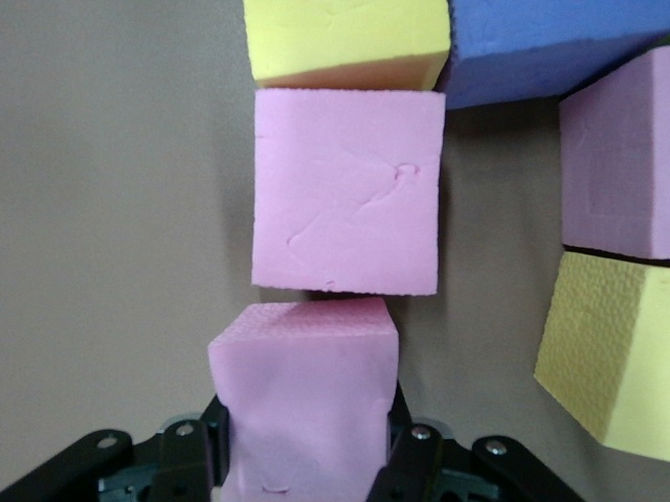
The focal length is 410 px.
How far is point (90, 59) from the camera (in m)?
0.190
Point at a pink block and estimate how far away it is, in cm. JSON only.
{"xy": [307, 392], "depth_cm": 12.5}
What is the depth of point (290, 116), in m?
0.124
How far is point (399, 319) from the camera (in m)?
0.189
